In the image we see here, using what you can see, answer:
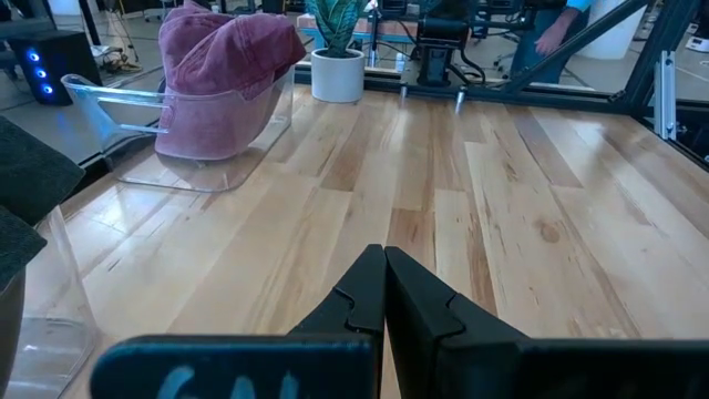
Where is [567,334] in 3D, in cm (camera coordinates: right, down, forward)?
(14.5, 9.0, 24.4)

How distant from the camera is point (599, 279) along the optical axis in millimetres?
287

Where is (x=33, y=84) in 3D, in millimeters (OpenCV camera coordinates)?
(-1954, -712, 2145)

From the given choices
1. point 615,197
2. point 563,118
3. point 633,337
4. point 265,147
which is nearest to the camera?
point 633,337

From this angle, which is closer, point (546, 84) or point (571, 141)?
point (571, 141)

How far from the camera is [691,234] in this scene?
1.113ft

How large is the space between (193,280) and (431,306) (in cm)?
25.4

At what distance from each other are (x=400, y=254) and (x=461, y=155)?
15.50 inches

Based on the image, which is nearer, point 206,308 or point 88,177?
point 206,308

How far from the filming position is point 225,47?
0.39 m

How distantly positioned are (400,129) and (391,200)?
19.2 cm

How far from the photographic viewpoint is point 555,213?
0.36m

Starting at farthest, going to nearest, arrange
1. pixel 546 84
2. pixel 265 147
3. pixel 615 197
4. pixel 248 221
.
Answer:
1. pixel 546 84
2. pixel 265 147
3. pixel 615 197
4. pixel 248 221

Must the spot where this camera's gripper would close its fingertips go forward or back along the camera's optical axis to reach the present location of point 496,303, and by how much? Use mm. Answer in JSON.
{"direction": "forward", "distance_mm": 156}

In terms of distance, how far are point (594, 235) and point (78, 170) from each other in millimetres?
398

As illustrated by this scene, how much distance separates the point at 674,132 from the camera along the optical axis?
0.54 metres

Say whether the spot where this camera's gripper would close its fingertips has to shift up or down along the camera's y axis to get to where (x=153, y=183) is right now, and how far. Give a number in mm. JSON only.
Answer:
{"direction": "up", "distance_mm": 40}

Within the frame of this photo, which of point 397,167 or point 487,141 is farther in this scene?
point 487,141

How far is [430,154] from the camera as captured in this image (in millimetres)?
465

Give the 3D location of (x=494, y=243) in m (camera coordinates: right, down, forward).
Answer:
(0.124, 0.037, 0.322)

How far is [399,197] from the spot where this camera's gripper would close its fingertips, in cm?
27.2

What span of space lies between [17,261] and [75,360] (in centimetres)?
10.2

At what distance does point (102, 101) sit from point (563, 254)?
0.44 m

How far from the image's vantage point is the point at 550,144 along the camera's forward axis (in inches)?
19.79

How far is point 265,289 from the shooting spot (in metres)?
0.27

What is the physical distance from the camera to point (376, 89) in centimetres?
68.7

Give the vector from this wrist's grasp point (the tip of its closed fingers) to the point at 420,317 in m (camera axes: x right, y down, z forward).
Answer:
(0.002, 0.003, -0.042)
